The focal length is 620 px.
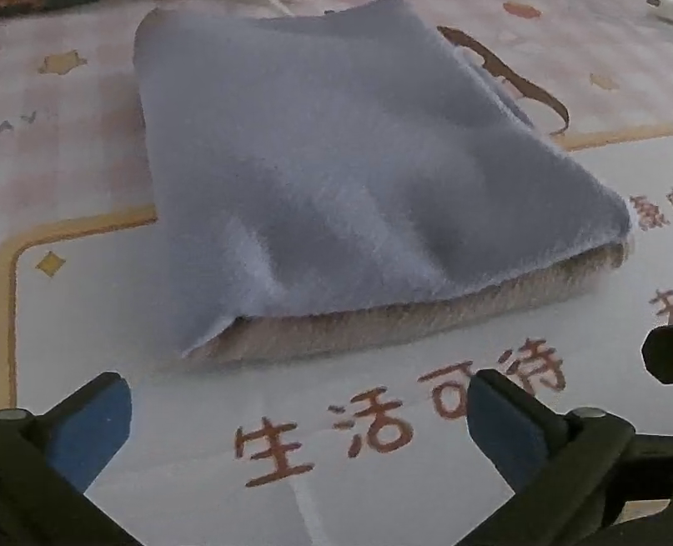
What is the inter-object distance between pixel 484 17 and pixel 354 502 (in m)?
0.442

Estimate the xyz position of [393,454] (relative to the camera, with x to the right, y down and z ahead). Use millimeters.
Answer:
(20, 63, 209)

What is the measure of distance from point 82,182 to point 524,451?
0.265 meters

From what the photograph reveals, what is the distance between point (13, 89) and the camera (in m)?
0.364

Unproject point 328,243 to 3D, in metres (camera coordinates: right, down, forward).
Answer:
(-0.003, -0.010, 0.216)

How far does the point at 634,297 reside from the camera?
27.1 cm

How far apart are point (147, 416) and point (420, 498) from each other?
0.099 m

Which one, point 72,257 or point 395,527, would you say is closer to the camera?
point 395,527

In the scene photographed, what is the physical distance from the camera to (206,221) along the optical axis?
0.218 metres

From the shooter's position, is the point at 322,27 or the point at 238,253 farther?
the point at 322,27

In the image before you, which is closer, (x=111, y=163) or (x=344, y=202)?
(x=344, y=202)

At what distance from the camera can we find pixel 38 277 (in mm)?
252

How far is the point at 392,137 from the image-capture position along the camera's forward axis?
0.252 meters

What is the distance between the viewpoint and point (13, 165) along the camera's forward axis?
30.6cm

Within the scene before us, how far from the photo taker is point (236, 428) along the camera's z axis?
21.2cm

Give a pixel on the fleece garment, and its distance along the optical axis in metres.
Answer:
[350, 172], 0.234 metres

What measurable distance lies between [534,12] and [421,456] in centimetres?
46.4

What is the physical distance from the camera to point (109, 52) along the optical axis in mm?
406
